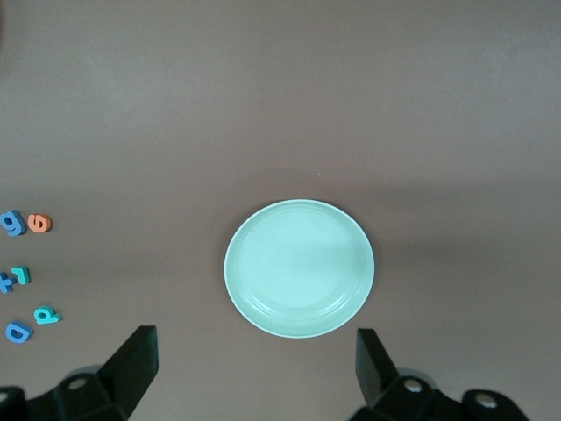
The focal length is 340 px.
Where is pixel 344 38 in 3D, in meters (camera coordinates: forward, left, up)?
(0.401, -0.073, 0.207)

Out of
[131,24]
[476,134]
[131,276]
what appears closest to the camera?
[131,24]

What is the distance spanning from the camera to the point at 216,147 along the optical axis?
43.4cm

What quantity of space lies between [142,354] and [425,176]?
0.40 meters

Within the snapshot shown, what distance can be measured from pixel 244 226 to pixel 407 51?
292mm

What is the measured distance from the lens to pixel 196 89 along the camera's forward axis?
41.7cm

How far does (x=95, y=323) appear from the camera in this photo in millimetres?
500

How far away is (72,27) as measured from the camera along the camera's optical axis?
40.1 cm

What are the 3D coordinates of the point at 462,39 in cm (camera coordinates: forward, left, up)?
(40.0, -21.4, 20.5)

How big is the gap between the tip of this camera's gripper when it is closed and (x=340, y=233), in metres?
0.30

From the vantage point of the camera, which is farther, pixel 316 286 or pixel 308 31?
pixel 316 286

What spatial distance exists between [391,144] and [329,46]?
0.464ft

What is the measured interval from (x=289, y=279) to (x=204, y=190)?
168 millimetres

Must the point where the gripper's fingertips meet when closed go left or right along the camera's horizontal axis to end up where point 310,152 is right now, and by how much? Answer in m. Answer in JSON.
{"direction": "right", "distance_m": 0.047}

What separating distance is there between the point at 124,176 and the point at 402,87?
373 mm

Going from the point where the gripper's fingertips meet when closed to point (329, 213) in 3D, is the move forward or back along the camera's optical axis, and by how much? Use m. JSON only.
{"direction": "forward", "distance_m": 0.278}

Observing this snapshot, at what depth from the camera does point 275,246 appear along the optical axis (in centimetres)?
46.2

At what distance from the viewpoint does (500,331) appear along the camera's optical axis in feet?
1.63

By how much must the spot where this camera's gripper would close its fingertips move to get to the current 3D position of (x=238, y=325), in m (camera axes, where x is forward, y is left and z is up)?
(0.334, 0.054, -0.108)

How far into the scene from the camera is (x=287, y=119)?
425mm

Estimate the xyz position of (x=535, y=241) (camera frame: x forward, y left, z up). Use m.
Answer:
(0.461, -0.346, -0.041)

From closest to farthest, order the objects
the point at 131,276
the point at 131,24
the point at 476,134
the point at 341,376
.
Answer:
the point at 131,24 < the point at 476,134 < the point at 131,276 < the point at 341,376

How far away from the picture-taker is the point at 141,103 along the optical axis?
0.42 m

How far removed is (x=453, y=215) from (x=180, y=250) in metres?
0.38

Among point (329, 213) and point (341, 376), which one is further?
point (341, 376)

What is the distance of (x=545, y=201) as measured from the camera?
1.467 feet
